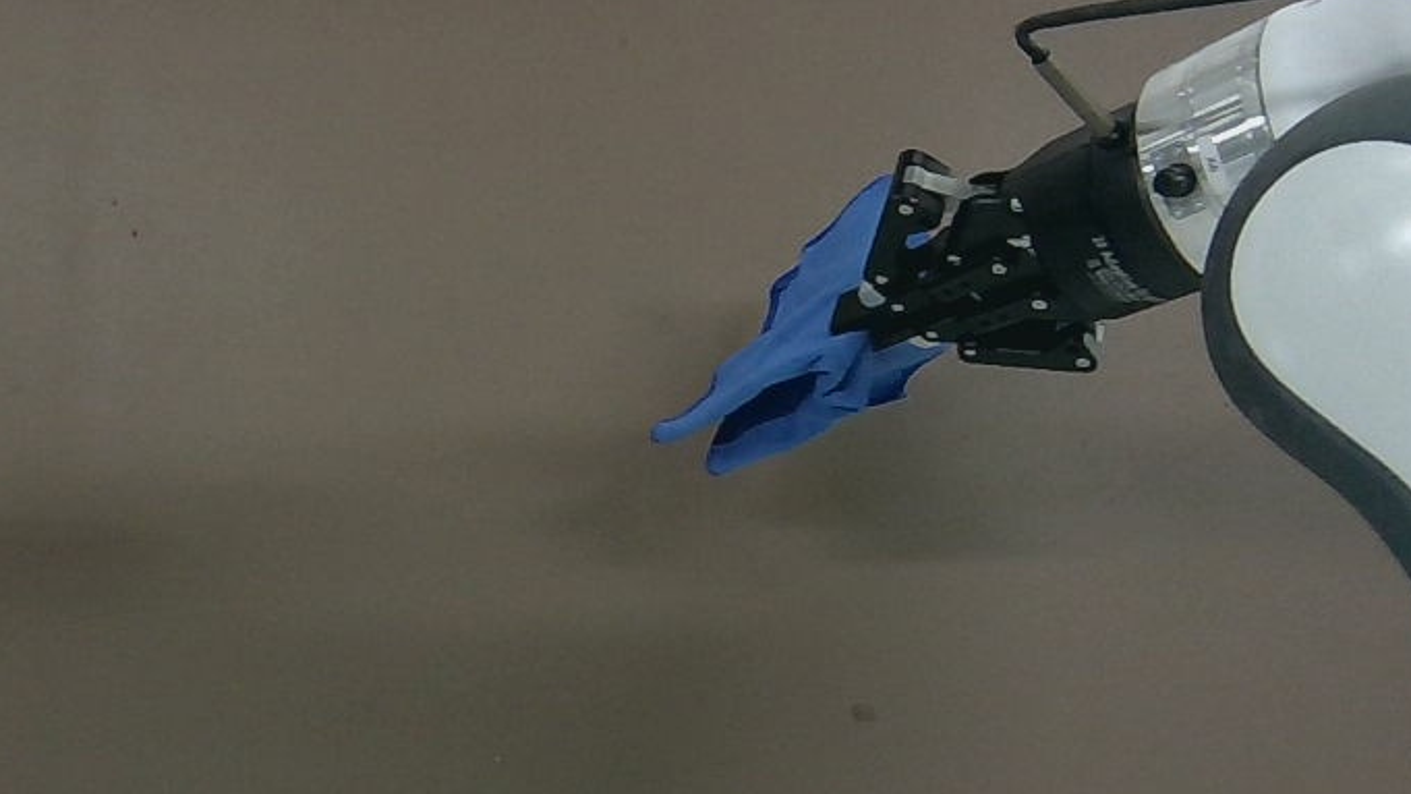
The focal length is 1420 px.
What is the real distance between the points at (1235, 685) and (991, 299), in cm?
39.1
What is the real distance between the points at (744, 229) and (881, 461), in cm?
16.2
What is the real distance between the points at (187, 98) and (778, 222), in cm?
37.0
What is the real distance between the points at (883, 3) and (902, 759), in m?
0.459
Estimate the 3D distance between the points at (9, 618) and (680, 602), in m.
0.396
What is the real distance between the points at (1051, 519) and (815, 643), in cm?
16.0
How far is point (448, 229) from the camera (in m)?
0.856
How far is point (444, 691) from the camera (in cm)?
83.9
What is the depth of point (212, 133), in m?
0.868
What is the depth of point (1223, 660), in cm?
84.1
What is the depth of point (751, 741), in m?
0.837
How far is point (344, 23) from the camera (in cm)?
87.5
